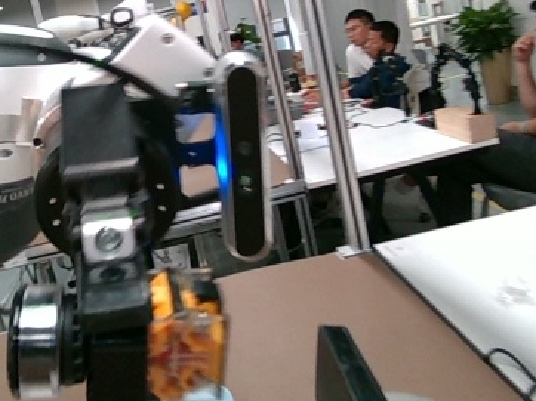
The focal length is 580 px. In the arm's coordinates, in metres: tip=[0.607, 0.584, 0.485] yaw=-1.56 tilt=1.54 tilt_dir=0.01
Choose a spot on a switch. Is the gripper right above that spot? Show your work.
Switch: at (181, 341)
Where the gripper would land: below the image
Offset right in the image ≈ -0.004 m
Offset up in the image ≈ 0.087 m
Image right, in the arm's axes = (cos(yaw), sin(yaw)) = (cos(-1.56), sin(-1.56)) = (0.011, -1.000)
Image up, in the arm's axes = (-sin(yaw), cos(yaw)) = (1.000, 0.011)
Move = offset right × image right + offset up × image up = -0.004 × (0.011, -1.000) + 0.087 × (1.000, 0.011) = (0.087, 0.005) m
Target = tip + move = (0.607, 0.584) + (0.087, 0.005) = (0.694, 0.589) m
Length of the move = √(0.087² + 0.005²) = 0.087 m
Lined up (within 0.02 m)? 0.087 ≥ 0.02, so no
